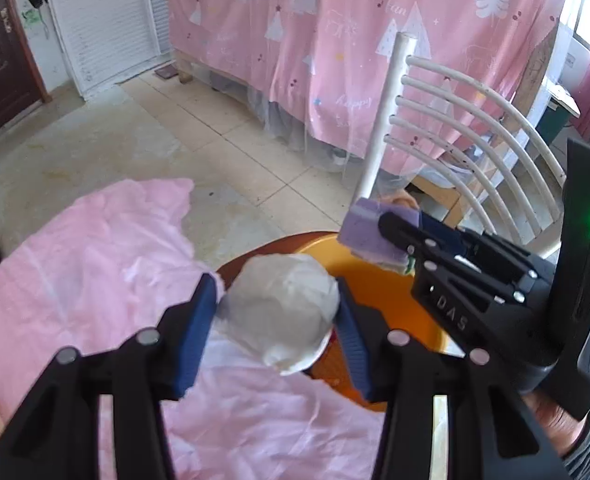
Question: what's the real distance the orange basin seen at 388,289 to the crumpled white wad seen at 284,310
Report lengths in mm. Just the number.
Answer: 321

Question: What is the true 3D distance from the pink cloth seen at 91,266 to the purple sock seen at 366,230, in mm? Just the number.
Answer: 214

Question: I need to know which of the purple sock seen at 366,230 and the crumpled white wad seen at 284,310 is farther from the camera.
Answer: purple sock

Question: Which one is deeper in the image, the point at 297,157 or the pink cloth seen at 91,266?
Answer: point at 297,157

Question: hey which is further back, the point at 197,82 or the orange basin seen at 388,289
Answer: point at 197,82

